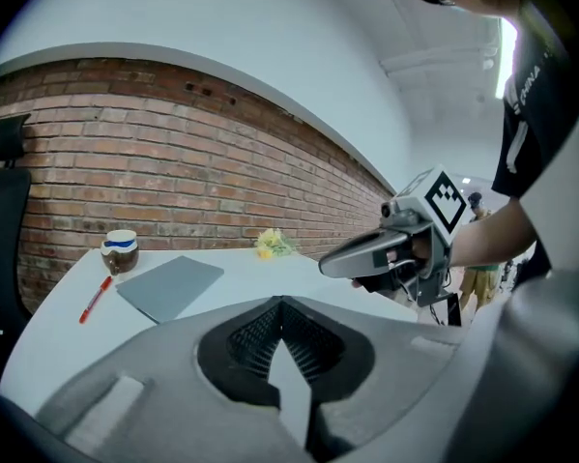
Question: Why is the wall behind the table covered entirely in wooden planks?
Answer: It isn't wooden planks; the wall has exposed brick with a plain painted section above it.

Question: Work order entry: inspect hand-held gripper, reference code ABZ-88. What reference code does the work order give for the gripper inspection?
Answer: The work order gives the reference code ABZ-88.

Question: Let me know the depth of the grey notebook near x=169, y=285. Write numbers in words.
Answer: twenty-six centimetres

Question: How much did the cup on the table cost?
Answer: Can't tell from the photo.

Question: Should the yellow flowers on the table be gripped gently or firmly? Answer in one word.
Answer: Gently

